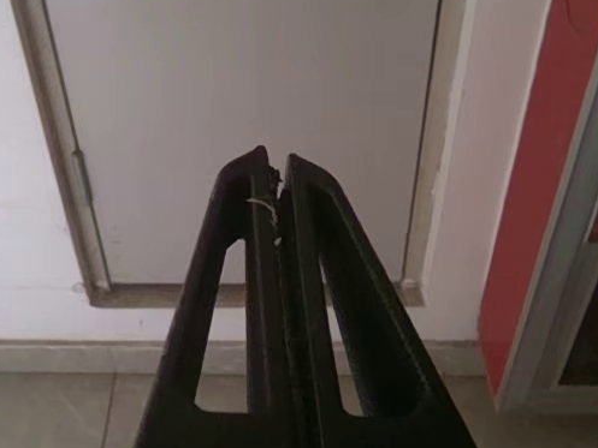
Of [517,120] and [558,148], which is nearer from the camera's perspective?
[558,148]

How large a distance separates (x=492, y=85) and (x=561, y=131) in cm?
14.1

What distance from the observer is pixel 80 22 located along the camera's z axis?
0.989 metres

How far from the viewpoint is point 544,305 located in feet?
3.447

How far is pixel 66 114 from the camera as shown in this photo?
1092mm

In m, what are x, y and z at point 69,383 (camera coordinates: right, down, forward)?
(-0.431, 0.299, 1.427)

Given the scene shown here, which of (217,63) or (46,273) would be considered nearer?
(217,63)

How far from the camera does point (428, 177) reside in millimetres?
1181

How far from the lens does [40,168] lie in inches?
44.11

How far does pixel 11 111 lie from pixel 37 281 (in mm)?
356

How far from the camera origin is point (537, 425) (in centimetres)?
137.3

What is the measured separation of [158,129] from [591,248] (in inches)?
23.30

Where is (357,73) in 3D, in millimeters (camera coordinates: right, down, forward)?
(77, -204, 1058)

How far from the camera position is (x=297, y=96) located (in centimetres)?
108.0

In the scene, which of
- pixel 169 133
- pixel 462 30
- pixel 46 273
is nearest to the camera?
pixel 462 30

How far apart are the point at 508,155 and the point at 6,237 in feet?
2.542

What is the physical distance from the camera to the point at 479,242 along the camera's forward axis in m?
1.228

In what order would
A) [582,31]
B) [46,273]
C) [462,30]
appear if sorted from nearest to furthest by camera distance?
[582,31] → [462,30] → [46,273]

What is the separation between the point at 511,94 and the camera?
3.414 ft

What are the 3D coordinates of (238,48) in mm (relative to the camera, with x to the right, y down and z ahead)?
(-80, -235, 1025)

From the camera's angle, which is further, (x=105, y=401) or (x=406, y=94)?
(x=105, y=401)

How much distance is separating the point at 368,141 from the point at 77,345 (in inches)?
26.33

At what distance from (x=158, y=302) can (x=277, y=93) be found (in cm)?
46.4
